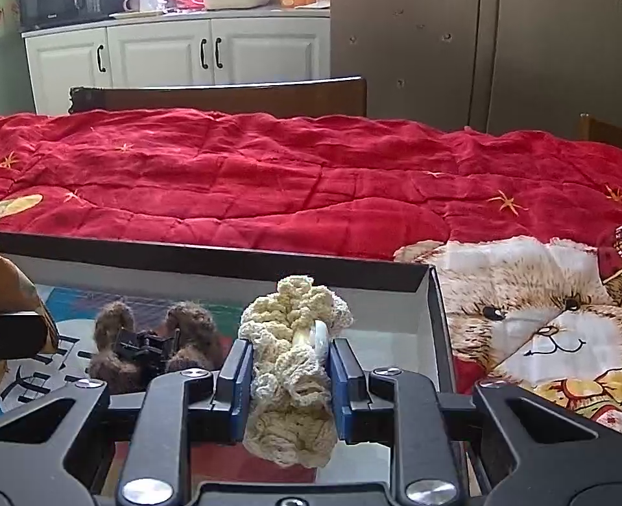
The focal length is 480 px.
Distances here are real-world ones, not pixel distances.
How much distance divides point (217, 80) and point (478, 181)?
1.510m

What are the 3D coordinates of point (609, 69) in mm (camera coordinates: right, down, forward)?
(846, -504, 1100)

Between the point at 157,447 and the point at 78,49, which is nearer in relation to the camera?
the point at 157,447

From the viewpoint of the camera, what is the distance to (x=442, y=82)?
1225 mm

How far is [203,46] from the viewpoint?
5.341 ft

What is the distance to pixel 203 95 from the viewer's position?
0.680 m

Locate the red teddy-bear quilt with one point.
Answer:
[295,176]

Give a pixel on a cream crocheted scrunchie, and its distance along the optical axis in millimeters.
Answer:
[295,345], 144 millimeters

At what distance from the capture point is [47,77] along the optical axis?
5.853 feet

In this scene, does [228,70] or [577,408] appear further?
[228,70]

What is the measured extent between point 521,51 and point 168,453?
134.6cm

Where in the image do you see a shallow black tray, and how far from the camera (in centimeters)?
(191, 257), 23.4 centimeters

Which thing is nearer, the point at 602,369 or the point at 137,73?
the point at 602,369

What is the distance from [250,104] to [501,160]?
0.378 m

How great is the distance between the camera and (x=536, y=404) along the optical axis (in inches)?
3.14

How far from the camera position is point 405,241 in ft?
1.019

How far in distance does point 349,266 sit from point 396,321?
0.114ft

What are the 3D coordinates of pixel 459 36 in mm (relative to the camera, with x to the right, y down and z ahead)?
(399, -568, 1150)

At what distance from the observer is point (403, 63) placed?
1.220 metres

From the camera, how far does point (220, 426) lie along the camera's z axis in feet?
0.297
